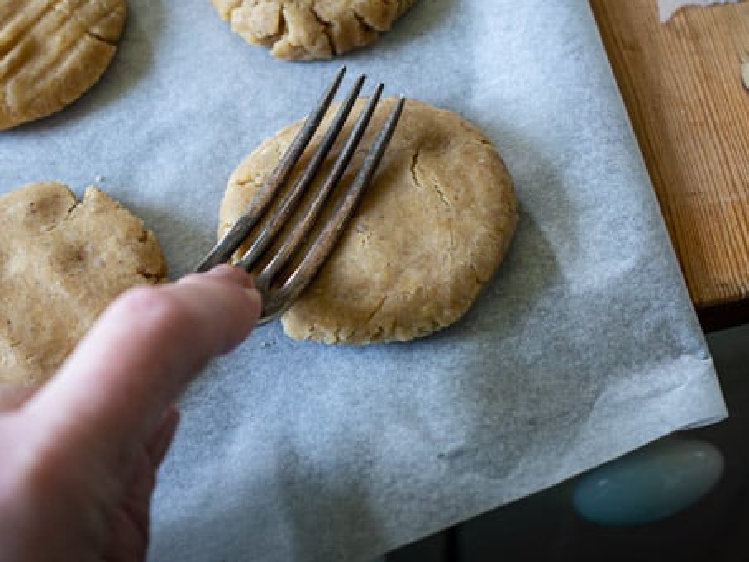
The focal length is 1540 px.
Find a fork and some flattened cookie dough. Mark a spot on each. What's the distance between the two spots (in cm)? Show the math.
Fork: pixel (308, 190), depth ≈ 34.3 cm
Flattened cookie dough: pixel (402, 232), depth ≈ 34.1 cm
Gap in the image plane ≈ 2.3 cm
Depth gap = 34.3 − 34.1 = 0.2 cm
Total distance = √(gap in the image plane² + depth gap²) = √(2.3² + 0.2²) = 2.3 cm
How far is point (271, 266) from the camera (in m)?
0.33
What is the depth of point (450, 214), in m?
0.34
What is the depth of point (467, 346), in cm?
33.5
